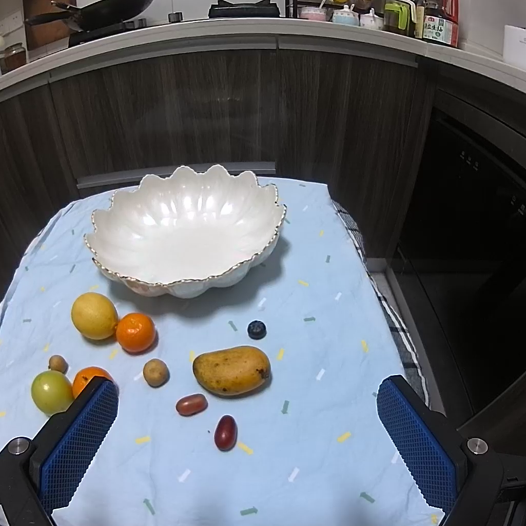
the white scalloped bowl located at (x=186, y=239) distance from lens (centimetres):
47.9
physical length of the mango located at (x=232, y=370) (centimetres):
7.3
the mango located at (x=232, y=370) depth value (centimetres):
29.0
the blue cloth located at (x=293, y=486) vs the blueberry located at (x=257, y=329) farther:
blueberry
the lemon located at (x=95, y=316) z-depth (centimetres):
32.7
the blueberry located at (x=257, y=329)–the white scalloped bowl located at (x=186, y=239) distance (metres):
0.204
